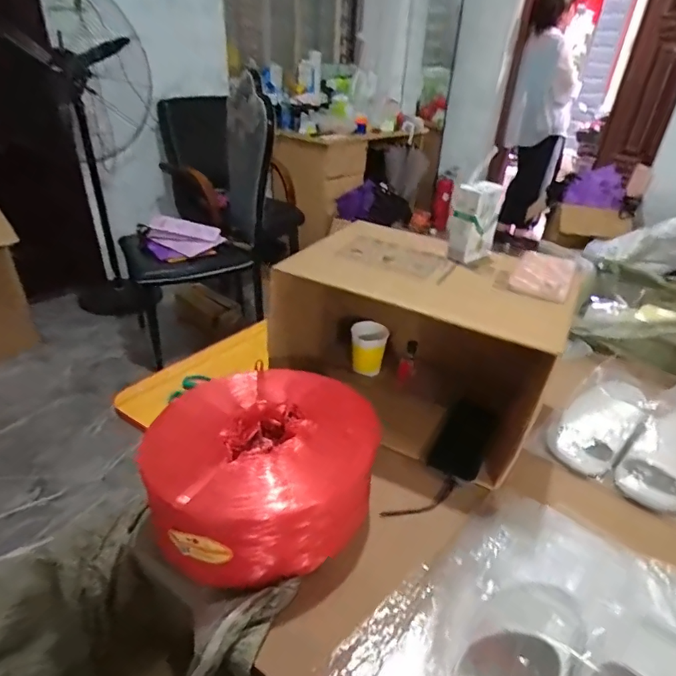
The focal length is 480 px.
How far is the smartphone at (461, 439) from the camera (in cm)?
80.7
